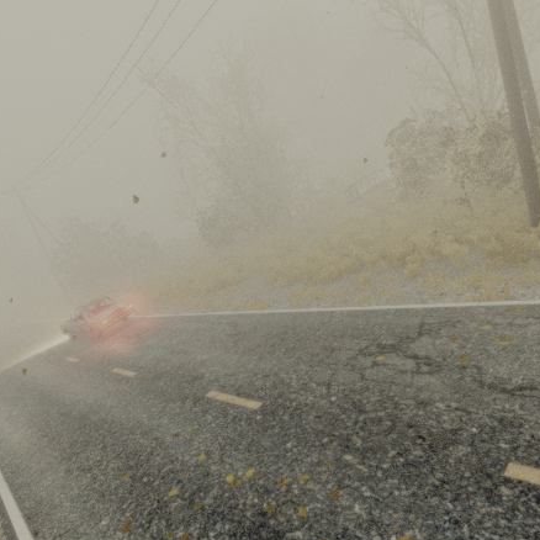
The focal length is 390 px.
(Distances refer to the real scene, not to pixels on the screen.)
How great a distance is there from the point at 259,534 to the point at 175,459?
223cm

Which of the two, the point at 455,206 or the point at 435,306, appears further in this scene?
the point at 455,206

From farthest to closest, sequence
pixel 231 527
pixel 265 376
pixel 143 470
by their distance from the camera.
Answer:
pixel 265 376
pixel 143 470
pixel 231 527

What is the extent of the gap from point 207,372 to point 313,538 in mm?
4937

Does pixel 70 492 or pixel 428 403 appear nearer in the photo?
pixel 428 403

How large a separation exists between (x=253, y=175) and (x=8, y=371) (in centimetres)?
1658

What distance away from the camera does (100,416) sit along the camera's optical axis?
8324mm

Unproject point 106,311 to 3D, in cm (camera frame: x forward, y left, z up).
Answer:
(1572, 684, -174)

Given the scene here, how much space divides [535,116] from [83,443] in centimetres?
1403

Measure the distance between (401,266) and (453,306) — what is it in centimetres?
354

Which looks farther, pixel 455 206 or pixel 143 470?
pixel 455 206

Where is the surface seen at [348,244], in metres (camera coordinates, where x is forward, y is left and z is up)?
(14.80, -2.76, 0.87)

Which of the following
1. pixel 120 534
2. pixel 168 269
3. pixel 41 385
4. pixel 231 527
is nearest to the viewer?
pixel 231 527

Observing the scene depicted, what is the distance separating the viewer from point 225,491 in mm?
4801

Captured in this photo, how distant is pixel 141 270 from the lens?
3495 centimetres

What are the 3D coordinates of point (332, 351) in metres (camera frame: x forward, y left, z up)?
(7.29, -1.10, -1.52)

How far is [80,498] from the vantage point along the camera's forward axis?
18.9 feet

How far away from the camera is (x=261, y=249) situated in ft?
65.0

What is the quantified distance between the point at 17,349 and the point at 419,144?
75.9ft

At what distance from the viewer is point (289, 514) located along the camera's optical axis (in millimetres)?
4142

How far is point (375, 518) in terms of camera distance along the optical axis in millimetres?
3778
